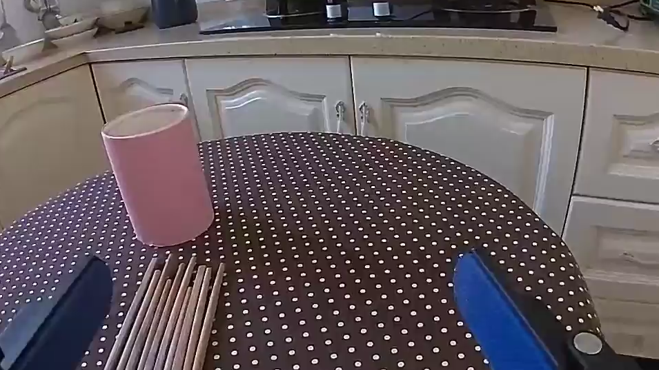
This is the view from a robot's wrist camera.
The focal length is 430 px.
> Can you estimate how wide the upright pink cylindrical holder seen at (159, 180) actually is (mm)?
Looks like 77 mm.
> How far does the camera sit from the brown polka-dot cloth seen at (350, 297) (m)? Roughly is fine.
It's about 0.28 m away.
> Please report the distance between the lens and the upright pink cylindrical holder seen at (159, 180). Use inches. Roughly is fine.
Roughly 14 in.
